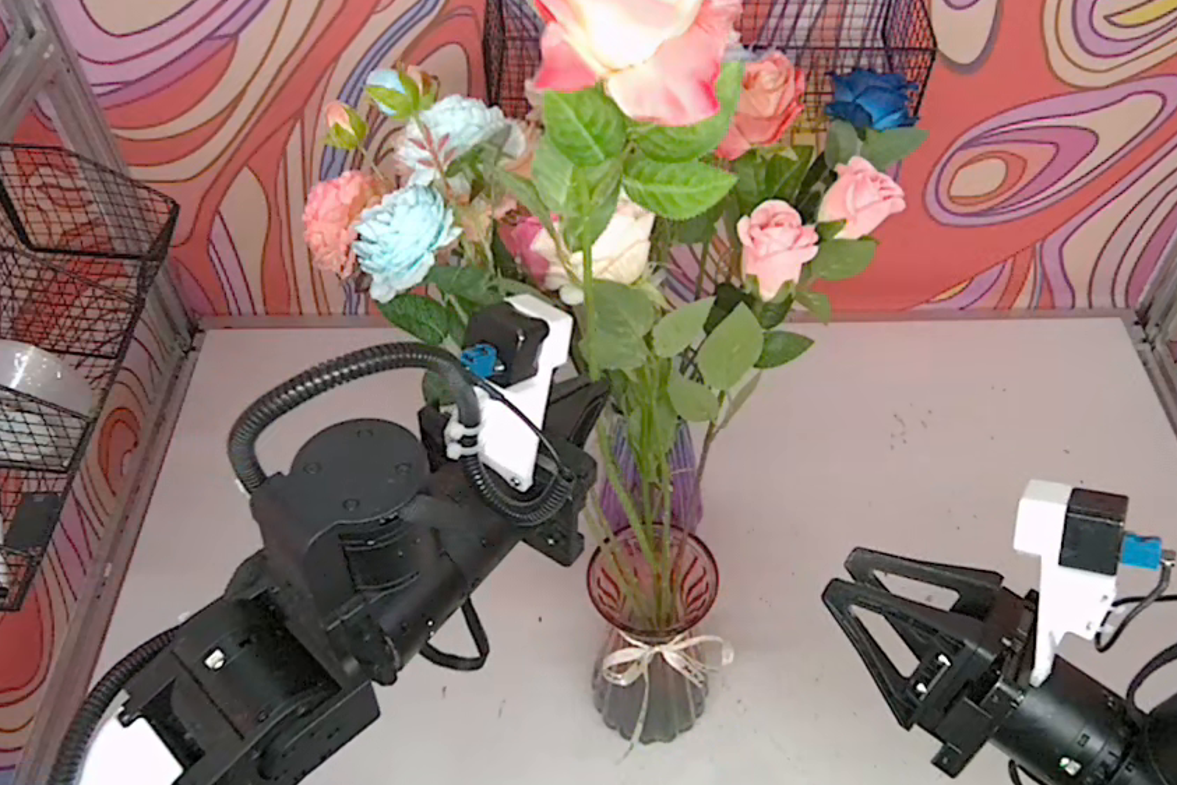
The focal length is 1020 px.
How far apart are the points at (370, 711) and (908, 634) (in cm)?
28.9
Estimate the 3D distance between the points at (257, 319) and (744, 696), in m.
0.758
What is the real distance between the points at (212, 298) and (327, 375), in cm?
97.9
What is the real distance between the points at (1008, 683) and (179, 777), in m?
0.363
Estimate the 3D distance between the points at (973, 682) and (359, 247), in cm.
43.0
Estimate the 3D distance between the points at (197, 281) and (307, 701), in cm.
92.3
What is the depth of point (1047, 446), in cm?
112.5
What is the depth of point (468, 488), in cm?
50.9
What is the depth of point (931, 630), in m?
0.497
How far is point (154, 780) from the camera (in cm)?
41.9
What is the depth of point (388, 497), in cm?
41.8
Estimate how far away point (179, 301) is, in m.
1.226
